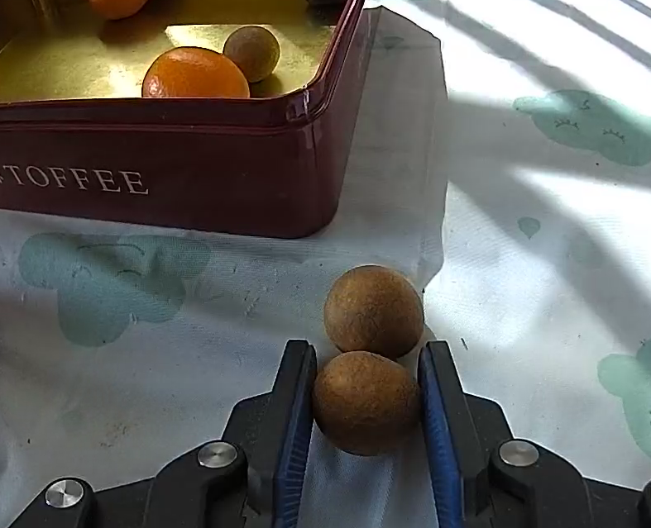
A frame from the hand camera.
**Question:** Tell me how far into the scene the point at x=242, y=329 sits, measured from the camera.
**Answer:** It's 0.139 meters away.

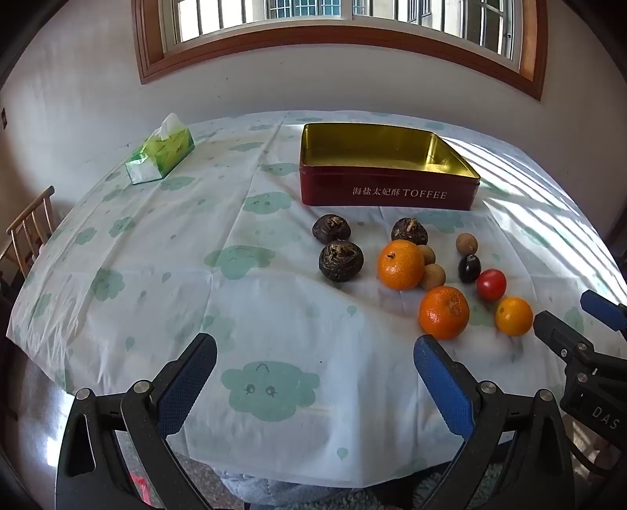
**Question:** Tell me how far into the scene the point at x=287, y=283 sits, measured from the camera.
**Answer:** It's 0.203 meters away.

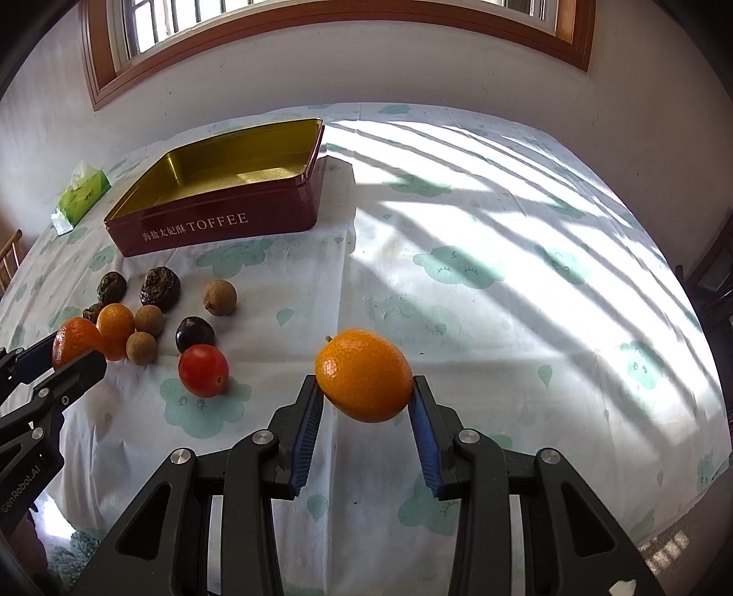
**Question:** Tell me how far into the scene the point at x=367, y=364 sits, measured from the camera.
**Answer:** It's 0.103 meters away.

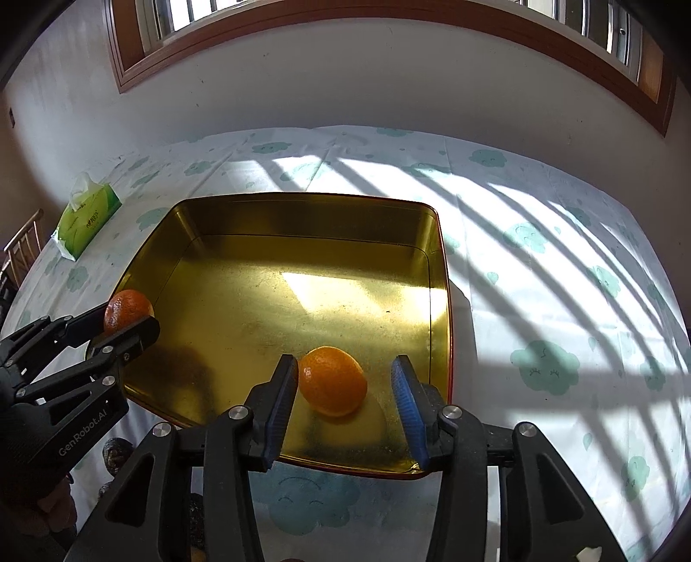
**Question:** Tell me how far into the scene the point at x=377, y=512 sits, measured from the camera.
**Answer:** It's 0.112 meters away.

